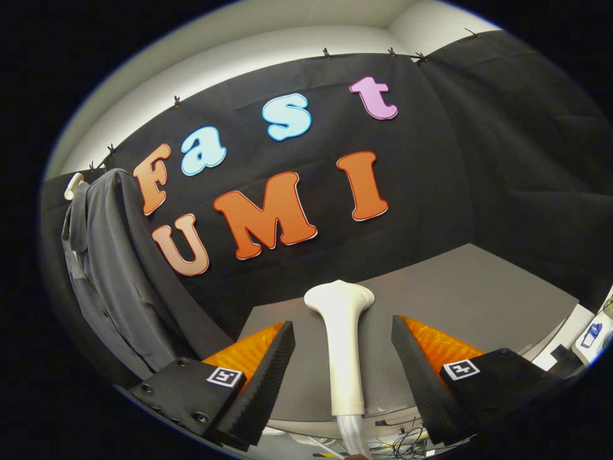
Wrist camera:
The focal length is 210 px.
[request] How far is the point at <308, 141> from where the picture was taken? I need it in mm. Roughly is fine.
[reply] ~828 millimeters
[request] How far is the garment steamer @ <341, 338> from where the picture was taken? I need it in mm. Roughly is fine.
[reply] ~225 millimeters
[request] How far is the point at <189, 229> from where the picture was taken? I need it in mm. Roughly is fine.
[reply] ~870 millimeters
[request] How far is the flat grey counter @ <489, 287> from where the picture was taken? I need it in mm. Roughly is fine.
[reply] ~223 millimeters
